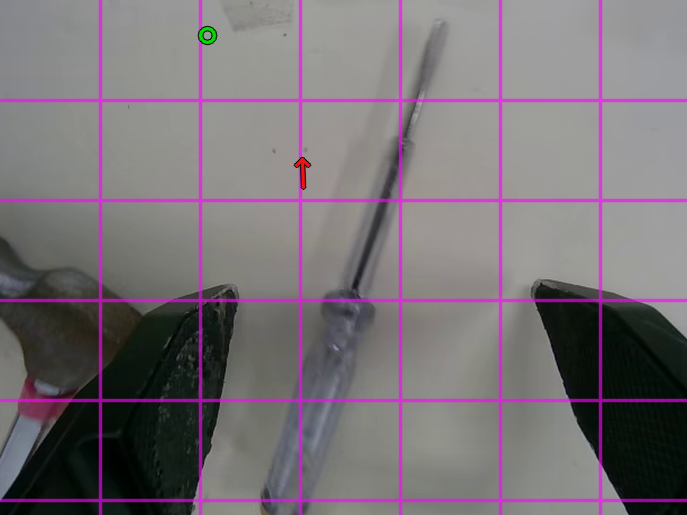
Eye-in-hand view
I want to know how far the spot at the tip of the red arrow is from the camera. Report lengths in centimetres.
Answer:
10.6 centimetres.
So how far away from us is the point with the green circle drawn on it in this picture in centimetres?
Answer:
10.2 centimetres.
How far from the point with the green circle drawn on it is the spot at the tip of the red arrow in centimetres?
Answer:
3.6 centimetres.
